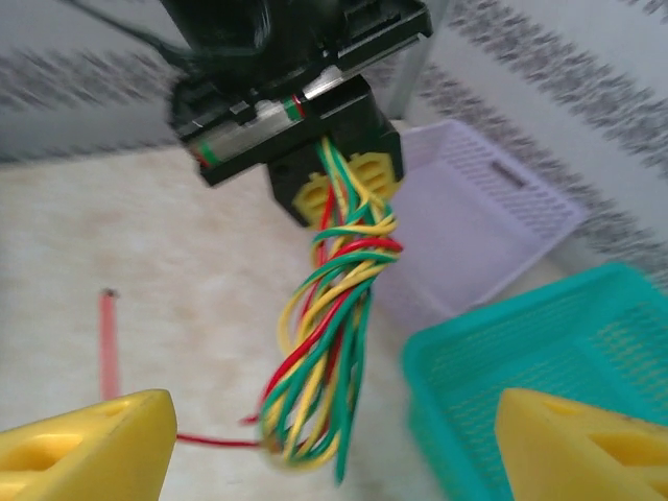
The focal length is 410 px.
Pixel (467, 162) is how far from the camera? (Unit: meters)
~0.672 m

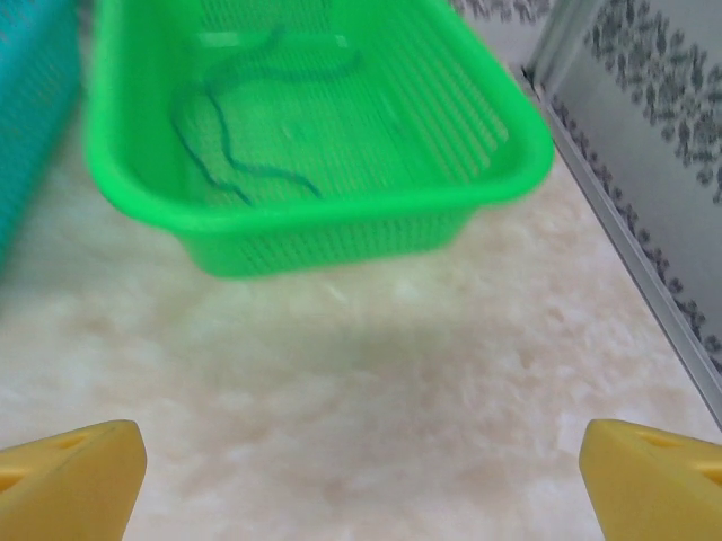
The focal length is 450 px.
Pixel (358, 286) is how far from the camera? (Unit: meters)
~0.308 m

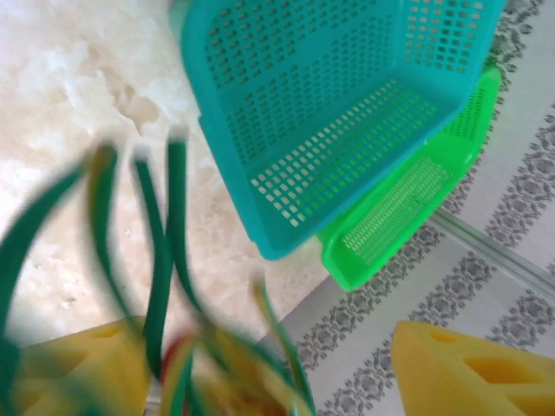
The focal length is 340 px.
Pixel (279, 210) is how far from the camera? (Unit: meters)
~0.376 m

